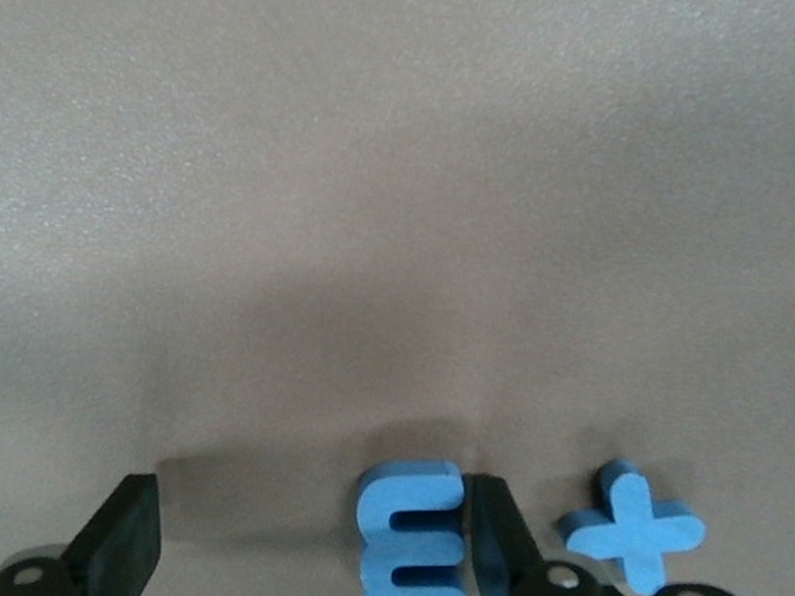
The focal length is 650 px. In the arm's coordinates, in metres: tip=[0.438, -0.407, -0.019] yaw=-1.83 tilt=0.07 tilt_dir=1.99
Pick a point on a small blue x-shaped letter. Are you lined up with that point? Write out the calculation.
Small blue x-shaped letter: at (635, 529)
Going straight down, the gripper lands at: (314, 523)
Offset right in the image ≈ 0.073 m
Offset up in the image ≈ 0.008 m
Image right, in the arm's axes = (cos(yaw), sin(yaw)) = (cos(-1.83), sin(-1.83)) = (-0.256, -0.967)
Image up, in the arm's axes = (-sin(yaw), cos(yaw)) = (0.967, -0.256)
Move = offset right × image right + offset up × image up = 0.073 × (-0.256, -0.967) + 0.008 × (0.967, -0.256) = (-0.011, -0.073) m
Goal = tip + move = (0.438, -0.407) + (-0.011, -0.073) = (0.427, -0.480) m
Length of the move = √((-0.011)² + (-0.073)²) = 0.074 m
Lined up (within 0.02 m)? 0.074 ≥ 0.02, so no
